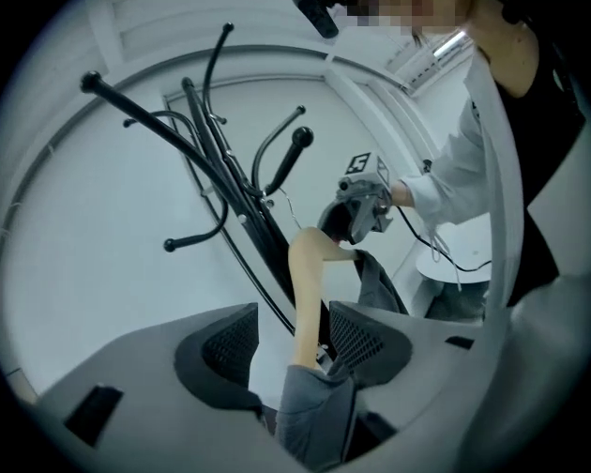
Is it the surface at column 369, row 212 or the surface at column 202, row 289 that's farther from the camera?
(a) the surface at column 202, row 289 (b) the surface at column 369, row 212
(a)
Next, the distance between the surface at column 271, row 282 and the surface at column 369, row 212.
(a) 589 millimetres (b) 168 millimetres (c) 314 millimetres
(a)
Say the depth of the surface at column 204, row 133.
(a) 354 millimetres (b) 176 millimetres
(b)
